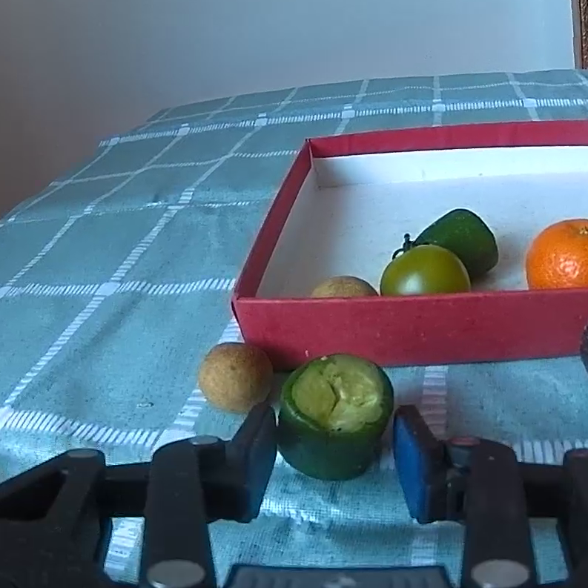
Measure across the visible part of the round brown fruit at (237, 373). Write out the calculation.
Real size ≈ 2.6 cm
Edges: (230, 413), (244, 343)
Size in the image = √((244 - 230)² + (413 - 343)²) = 71 px
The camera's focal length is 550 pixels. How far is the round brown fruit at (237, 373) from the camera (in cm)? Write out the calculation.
Distance = focal length · real size / size in the image = 550 · 2.6 / 71 = 20.1 cm
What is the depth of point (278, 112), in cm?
56.4
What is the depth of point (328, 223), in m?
0.317
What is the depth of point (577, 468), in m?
0.086
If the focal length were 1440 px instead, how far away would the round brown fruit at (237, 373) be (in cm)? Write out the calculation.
Distance = focal length · real size / size in the image = 1440 · 2.6 / 71 = 52.7 cm
